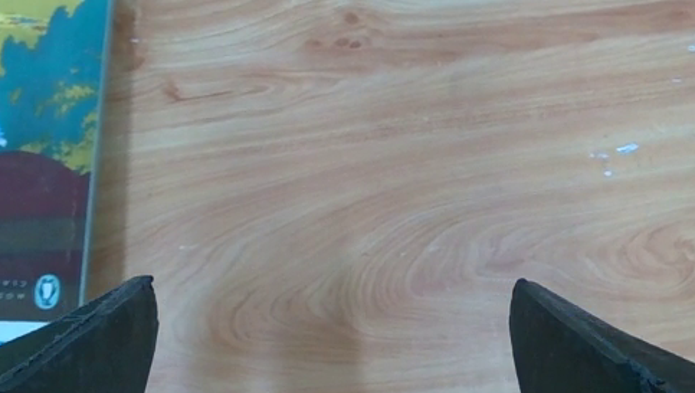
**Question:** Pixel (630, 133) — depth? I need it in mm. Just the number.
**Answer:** 259

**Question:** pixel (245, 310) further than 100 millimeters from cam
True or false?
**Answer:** true

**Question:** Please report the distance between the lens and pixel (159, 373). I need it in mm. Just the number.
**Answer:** 232

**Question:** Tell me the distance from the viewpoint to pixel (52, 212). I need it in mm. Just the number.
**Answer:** 202

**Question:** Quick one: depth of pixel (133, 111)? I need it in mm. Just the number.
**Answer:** 245

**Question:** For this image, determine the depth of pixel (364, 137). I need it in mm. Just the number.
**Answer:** 251

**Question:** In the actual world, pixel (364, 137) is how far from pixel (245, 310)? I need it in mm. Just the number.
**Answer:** 83

